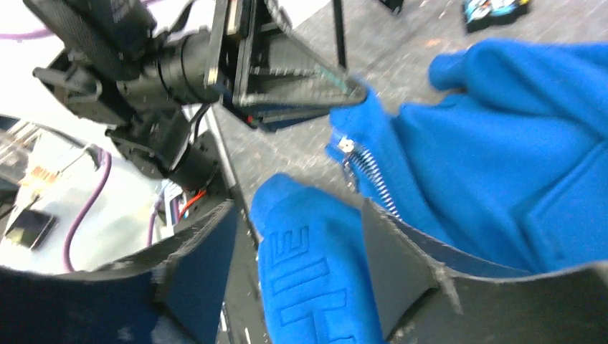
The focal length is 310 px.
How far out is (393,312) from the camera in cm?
10.1

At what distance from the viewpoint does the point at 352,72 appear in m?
0.46

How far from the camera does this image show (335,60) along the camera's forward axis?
492mm

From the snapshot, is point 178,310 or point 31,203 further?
point 31,203

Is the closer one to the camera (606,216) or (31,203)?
(606,216)

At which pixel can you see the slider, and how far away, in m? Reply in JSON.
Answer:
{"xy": [346, 145], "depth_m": 0.206}

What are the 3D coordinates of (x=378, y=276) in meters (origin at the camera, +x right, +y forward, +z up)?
(0.029, 0.120, -0.040)

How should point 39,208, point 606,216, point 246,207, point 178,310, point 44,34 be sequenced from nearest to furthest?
point 178,310
point 606,216
point 44,34
point 246,207
point 39,208

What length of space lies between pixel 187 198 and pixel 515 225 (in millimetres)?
404

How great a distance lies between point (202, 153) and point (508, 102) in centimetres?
37.4

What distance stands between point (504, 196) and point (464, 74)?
0.430 ft

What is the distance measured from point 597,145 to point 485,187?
87mm

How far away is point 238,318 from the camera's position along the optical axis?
1.099 feet

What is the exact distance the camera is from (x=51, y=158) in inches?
31.02

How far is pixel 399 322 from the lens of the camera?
0.313ft

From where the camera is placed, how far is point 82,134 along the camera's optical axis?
0.37m

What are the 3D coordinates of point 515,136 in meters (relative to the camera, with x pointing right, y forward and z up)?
(0.158, 0.228, 0.027)

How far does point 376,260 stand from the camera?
12.3 cm
